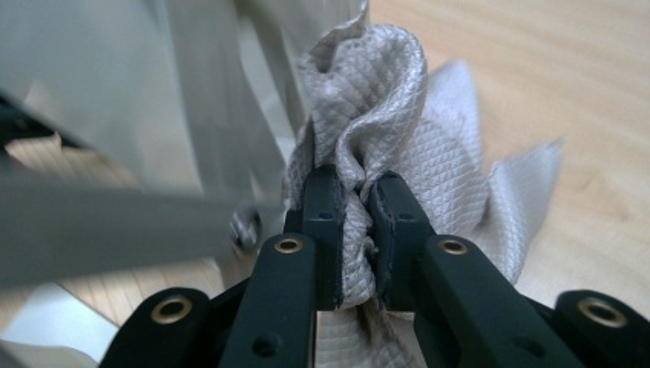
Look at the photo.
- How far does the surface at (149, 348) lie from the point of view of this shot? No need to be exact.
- 50 millimeters
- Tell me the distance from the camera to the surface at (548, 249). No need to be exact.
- 147 millimeters
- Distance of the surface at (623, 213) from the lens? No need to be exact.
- 149 millimeters
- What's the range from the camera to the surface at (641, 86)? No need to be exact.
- 182 millimeters
